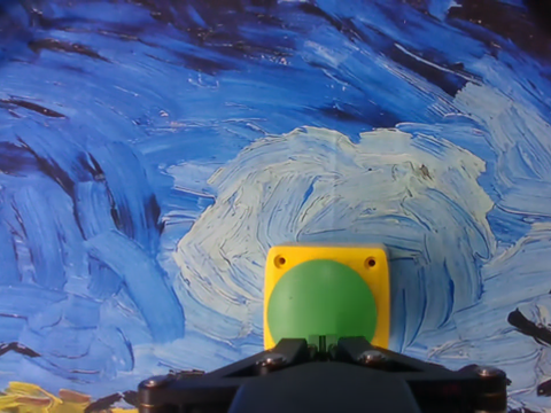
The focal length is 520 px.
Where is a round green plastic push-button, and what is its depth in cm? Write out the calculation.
Pixel: (321, 304)
Endpoints: (268, 301), (373, 299)
Size in the image = sqrt((373 - 268)**2 + (301 - 299)**2) = 105 px
Real size ~ 5.5 cm
Distance from the camera = focal length * real size / size in the image = 520 * 5.5 / 105 = 27.2 cm
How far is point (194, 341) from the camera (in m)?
0.366
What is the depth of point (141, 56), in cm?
37.9
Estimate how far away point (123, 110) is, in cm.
37.9
